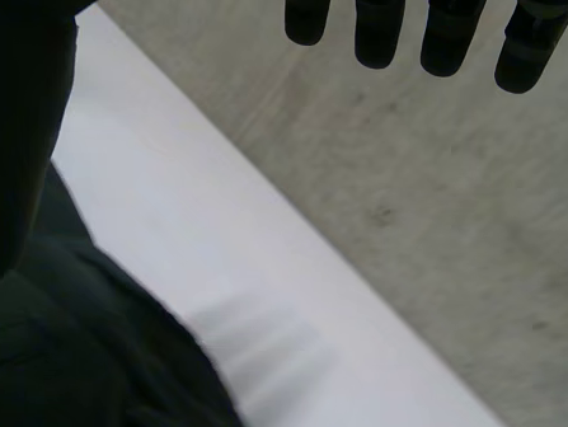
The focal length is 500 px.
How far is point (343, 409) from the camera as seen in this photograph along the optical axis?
36.8cm

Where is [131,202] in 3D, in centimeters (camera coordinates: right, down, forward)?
(-12.1, -0.8, 39.8)

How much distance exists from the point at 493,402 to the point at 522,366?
5.4 cm

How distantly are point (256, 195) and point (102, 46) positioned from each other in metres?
0.27

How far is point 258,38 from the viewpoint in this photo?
0.63 meters

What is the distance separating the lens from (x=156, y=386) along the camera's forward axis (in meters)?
0.26

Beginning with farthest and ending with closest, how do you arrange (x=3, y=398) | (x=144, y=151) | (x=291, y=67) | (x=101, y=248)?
1. (x=291, y=67)
2. (x=144, y=151)
3. (x=101, y=248)
4. (x=3, y=398)

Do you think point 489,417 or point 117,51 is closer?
point 489,417

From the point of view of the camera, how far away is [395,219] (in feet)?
1.89

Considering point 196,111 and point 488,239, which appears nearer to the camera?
point 488,239

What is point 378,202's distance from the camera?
0.58 metres

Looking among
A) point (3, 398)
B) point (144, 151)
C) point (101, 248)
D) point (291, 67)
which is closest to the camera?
point (3, 398)

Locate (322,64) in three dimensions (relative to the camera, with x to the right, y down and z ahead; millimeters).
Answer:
(45, -175, 600)

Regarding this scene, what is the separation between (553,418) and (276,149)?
0.44 m

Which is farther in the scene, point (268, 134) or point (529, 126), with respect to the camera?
point (268, 134)

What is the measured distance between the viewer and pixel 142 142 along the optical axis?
490 millimetres

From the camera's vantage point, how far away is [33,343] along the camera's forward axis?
234 mm

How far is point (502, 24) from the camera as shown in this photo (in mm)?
510

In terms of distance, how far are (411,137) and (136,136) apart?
29.2cm

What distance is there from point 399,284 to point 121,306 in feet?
1.22

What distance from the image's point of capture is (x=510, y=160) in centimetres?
51.6

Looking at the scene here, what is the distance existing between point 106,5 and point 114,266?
1.827 ft

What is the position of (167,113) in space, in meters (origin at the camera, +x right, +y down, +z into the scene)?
(-0.136, -0.116, 0.593)
